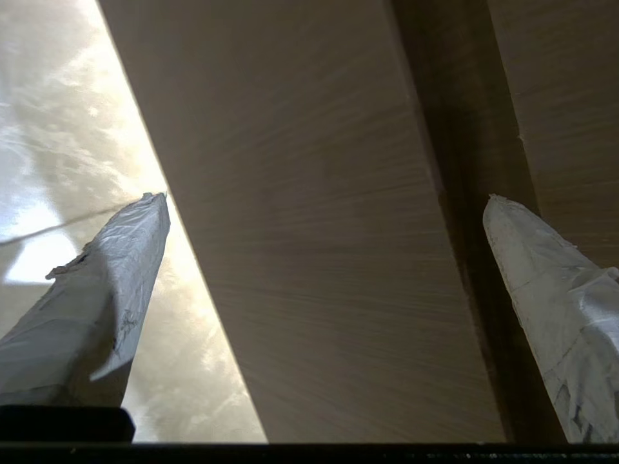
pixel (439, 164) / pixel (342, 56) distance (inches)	2.3
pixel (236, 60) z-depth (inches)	8.9
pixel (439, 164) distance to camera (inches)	6.2
